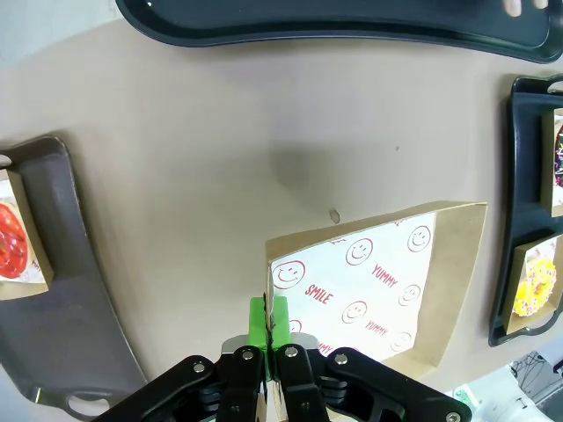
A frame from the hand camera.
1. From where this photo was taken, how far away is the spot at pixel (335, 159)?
31.6 cm
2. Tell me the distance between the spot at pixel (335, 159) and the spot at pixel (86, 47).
29.1 cm
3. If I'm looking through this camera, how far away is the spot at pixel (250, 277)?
34.4 cm
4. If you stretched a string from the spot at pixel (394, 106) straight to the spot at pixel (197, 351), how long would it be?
36.4 cm
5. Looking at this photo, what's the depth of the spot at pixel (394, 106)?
30.5 cm
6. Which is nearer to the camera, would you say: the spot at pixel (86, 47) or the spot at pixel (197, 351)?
The spot at pixel (86, 47)
